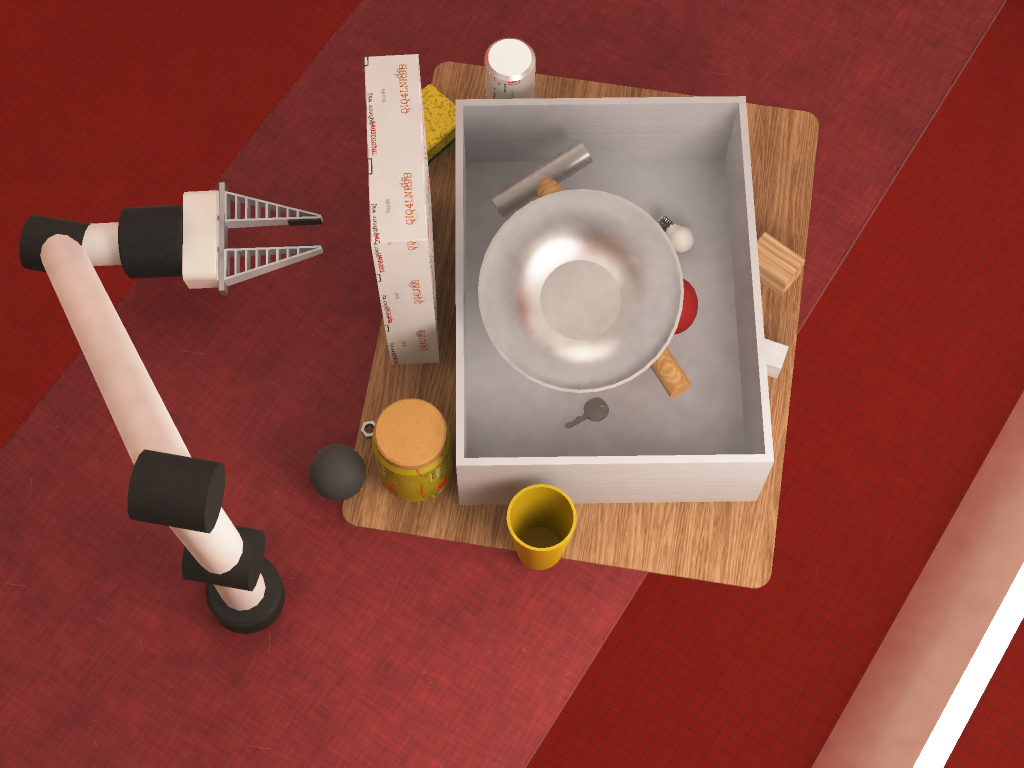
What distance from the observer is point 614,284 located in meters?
1.66

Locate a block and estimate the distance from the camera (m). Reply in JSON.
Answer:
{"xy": [777, 264], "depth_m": 1.748}

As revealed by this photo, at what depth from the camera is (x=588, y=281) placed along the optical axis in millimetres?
1663

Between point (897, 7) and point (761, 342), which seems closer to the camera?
point (761, 342)

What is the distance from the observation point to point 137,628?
163.8 cm

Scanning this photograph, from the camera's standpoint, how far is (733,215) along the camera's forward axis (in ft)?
5.81

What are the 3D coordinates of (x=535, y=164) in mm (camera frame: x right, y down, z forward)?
(26, -240, 1828)

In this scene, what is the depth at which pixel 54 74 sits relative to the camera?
9.037 ft

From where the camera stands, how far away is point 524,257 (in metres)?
1.65

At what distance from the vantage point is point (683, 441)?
1707 millimetres

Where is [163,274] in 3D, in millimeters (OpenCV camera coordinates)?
(-356, -112, 1703)

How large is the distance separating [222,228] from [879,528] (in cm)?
118.9

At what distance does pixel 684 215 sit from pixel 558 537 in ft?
1.28

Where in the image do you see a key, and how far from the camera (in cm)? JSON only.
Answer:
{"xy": [591, 412], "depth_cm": 171.5}

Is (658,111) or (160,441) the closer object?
(160,441)

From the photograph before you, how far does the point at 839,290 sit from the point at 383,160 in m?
1.27

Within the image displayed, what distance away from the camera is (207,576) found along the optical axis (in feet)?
4.88

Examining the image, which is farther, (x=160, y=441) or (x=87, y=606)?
(x=87, y=606)

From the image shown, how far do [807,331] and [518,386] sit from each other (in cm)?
97.0
